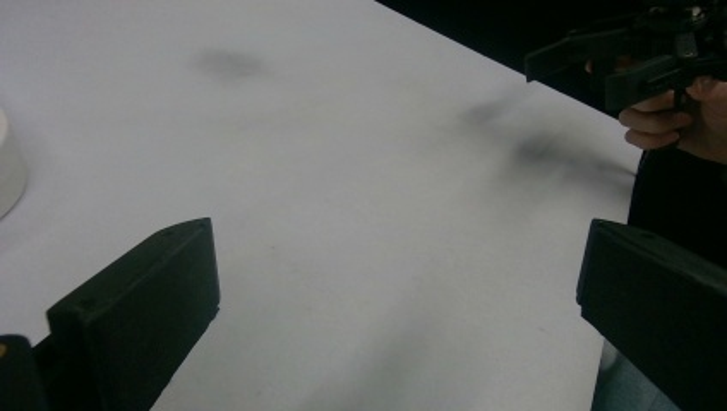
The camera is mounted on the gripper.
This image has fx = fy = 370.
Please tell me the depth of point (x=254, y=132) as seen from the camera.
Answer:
That's 26.4 cm.
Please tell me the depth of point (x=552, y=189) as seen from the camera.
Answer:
That's 32.6 cm.
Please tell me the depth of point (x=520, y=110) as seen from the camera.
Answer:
That's 44.0 cm.
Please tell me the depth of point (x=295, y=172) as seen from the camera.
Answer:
That's 24.4 cm.
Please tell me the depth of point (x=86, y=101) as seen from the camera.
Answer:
That's 23.7 cm.
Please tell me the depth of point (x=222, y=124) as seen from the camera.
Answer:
That's 26.0 cm.
